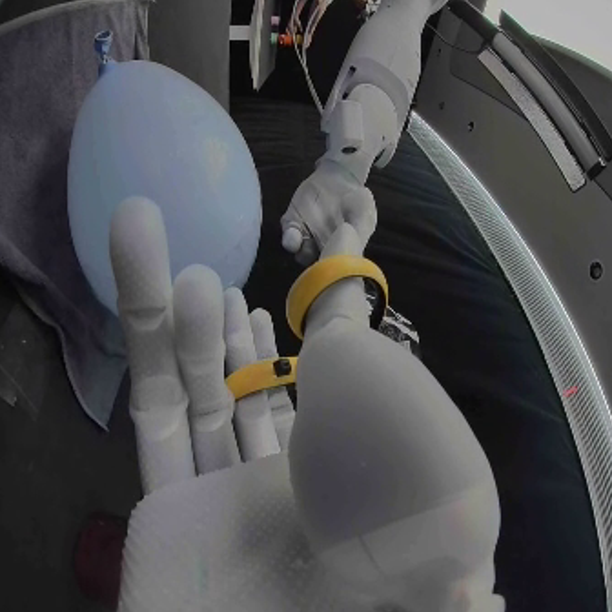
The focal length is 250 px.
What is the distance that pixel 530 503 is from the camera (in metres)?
0.576

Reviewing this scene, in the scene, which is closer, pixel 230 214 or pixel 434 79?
pixel 230 214

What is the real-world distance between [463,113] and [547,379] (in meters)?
1.869

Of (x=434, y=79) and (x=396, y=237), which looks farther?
(x=434, y=79)

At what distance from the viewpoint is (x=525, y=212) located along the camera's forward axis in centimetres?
113.9

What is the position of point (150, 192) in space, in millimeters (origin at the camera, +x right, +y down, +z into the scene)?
(-99, -59, 134)

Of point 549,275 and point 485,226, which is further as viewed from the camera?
point 485,226

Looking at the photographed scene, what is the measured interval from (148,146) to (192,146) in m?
0.029

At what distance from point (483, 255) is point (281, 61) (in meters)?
2.407

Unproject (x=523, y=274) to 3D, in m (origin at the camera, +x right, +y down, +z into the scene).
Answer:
(1.330, -0.193, 1.140)

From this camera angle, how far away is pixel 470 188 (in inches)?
63.41

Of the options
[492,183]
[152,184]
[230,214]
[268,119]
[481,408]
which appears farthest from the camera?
[268,119]

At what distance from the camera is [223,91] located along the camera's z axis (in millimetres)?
574

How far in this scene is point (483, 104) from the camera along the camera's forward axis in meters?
1.419

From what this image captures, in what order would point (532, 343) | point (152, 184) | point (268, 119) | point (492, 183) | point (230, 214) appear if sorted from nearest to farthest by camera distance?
point (152, 184), point (230, 214), point (532, 343), point (492, 183), point (268, 119)

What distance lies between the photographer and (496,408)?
80.4 cm

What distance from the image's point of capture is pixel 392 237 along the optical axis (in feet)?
4.220

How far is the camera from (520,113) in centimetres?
107.6

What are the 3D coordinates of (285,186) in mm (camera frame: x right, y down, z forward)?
(-127, -552, 1370)

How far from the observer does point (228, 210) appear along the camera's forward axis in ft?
0.573

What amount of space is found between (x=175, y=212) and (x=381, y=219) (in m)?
1.365

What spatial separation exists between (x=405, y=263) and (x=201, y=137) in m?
1.192

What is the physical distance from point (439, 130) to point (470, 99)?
1.510 ft
